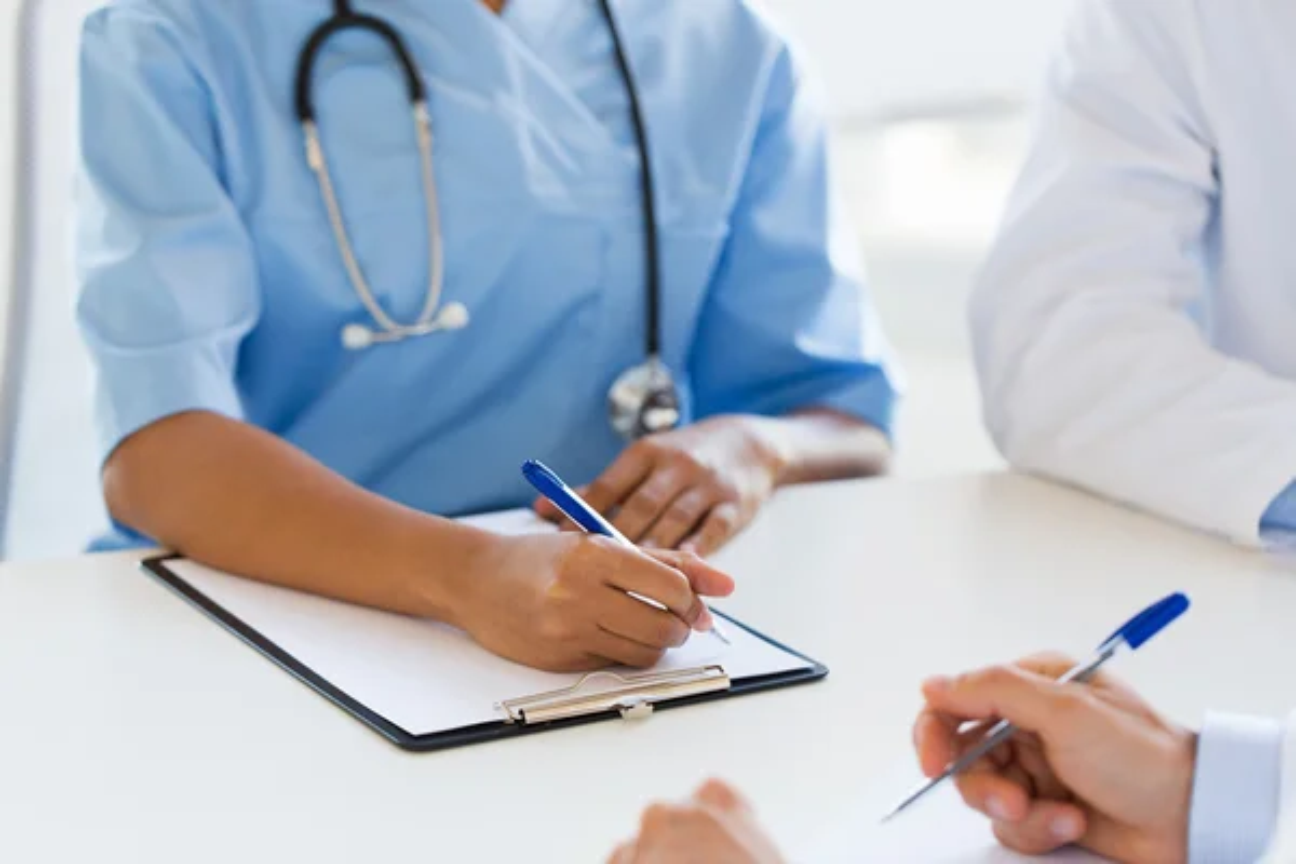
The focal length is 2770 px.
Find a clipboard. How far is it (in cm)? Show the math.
Position in the image: (513, 705)
Opposite edges: (143, 562), (817, 679)
Size in the image = √((817 − 143)² + (679 − 562)²) = 684 px
Physical size ≈ 31.9 cm
Distance = focal length × physical size ÷ size in the image = 2770 × 31.9 ÷ 684 = 129.2 cm
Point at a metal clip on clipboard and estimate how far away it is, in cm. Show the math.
Position in the image: (614, 694)
Opposite edges: (500, 709), (729, 677)
Size in the image = √((729 − 500)² + (709 − 677)²) = 231 px
Physical size ≈ 10.8 cm
Distance = focal length × physical size ÷ size in the image = 2770 × 10.8 ÷ 231 = 129.5 cm
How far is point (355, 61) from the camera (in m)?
1.721
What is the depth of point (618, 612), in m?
1.318
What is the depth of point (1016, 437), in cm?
170.6
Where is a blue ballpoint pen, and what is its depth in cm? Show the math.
Position in the image: (1074, 675)
Opposite edges: (884, 821), (1184, 595)
Size in the image = √((1184 − 884)² + (821 − 595)²) = 376 px
Physical size ≈ 16.1 cm
Distance = focal length × physical size ÷ size in the image = 2770 × 16.1 ÷ 376 = 118.6 cm
